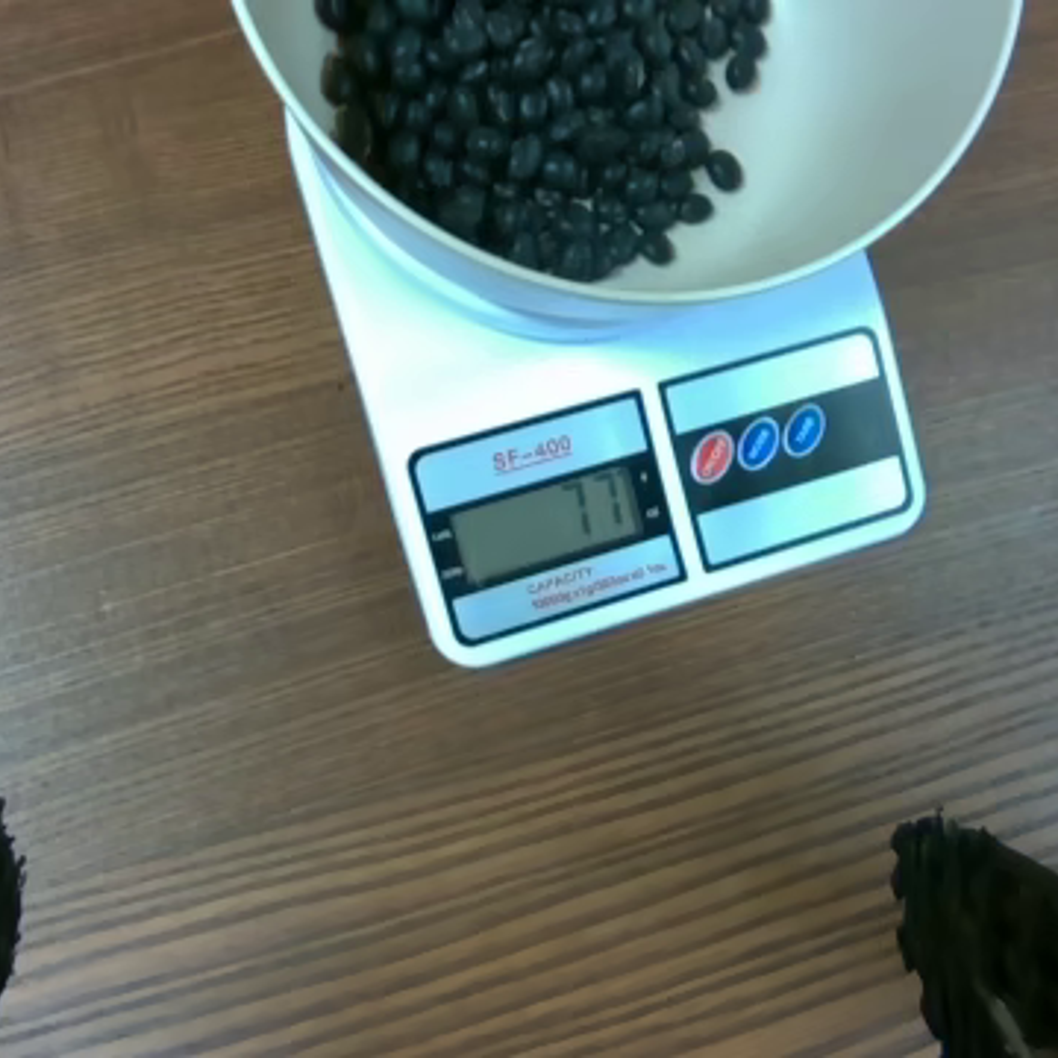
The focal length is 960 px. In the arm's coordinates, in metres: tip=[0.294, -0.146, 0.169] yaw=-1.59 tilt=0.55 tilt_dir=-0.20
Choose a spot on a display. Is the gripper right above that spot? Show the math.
Display: pixel (559, 518)
Going straight down, the gripper lands at: (411, 701)
Error right in the image ≈ 0.039 m
Error up in the image ≈ 0.052 m
Image right, in the arm's axes = (cos(yaw), sin(yaw)) = (cos(-1.59), sin(-1.59)) = (-0.019, -1.000)
Image up, in the arm's axes = (-sin(yaw), cos(yaw)) = (1.000, -0.019)
Move = error right × image right + error up × image up = 0.039 × (-0.019, -1.000) + 0.052 × (1.000, -0.019) = (0.051, -0.040) m
Target = tip + move = (0.294, -0.146) + (0.051, -0.040) = (0.345, -0.186) m
Distance to move = √(0.051² + (-0.040)²) = 0.065 m
Lined up (within 0.02 m)? 0.065 ≥ 0.02, so no
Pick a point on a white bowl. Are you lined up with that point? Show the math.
White bowl: pixel (853, 121)
Going straight down, the gripper lands at: (411, 701)
Error right in the image ≈ 0.104 m
Error up in the image ≈ 0.147 m
Image right, in the arm's axes = (cos(yaw), sin(yaw)) = (cos(-1.59), sin(-1.59)) = (-0.019, -1.000)
Image up, in the arm's axes = (-sin(yaw), cos(yaw)) = (1.000, -0.019)
Move = error right × image right + error up × image up = 0.104 × (-0.019, -1.000) + 0.147 × (1.000, -0.019) = (0.145, -0.107) m
Target = tip + move = (0.294, -0.146) + (0.145, -0.107) = (0.439, -0.253) m
Distance to move = √(0.145² + (-0.107)²) = 0.180 m
Lined up (within 0.02 m)? 0.180 ≥ 0.02, so no
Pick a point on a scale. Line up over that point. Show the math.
Scale: pixel (627, 471)
Going straight down, the gripper lands at: (411, 701)
Error right in the image ≈ 0.059 m
Error up in the image ≈ 0.065 m
Image right, in the arm's axes = (cos(yaw), sin(yaw)) = (cos(-1.59), sin(-1.59)) = (-0.019, -1.000)
Image up, in the arm's axes = (-sin(yaw), cos(yaw)) = (1.000, -0.019)
Move = error right × image right + error up × image up = 0.059 × (-0.019, -1.000) + 0.065 × (1.000, -0.019) = (0.064, -0.060) m
Target = tip + move = (0.294, -0.146) + (0.064, -0.060) = (0.358, -0.206) m
Distance to move = √(0.064² + (-0.060)²) = 0.088 m
Lined up already (within 0.02 m)? 0.088 ≥ 0.02, so no
